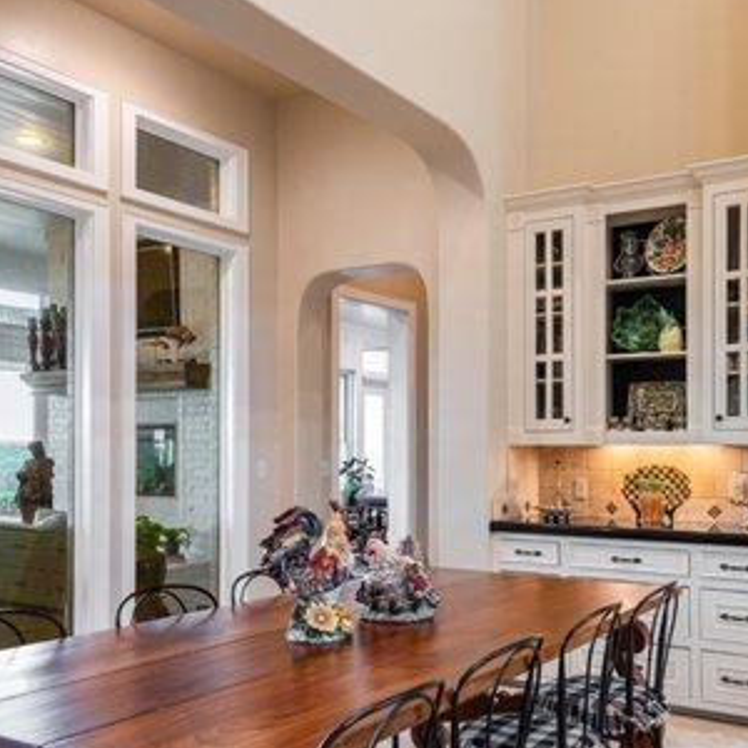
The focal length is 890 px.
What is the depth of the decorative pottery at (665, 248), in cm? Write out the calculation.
Endpoints: (667, 216), (667, 275)
Physical span ~ 31.5 cm
Apparent span = 275 - 216 = 59 px
Depth = focal length * physical span / apparent span = 890 * 31.5 / 59 = 475.2 cm
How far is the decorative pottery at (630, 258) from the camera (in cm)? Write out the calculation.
Endpoints: (627, 230), (627, 279)
Physical span ~ 26.8 cm
Apparent span = 279 - 230 = 49 px
Depth = focal length * physical span / apparent span = 890 * 26.8 / 49 = 486.8 cm
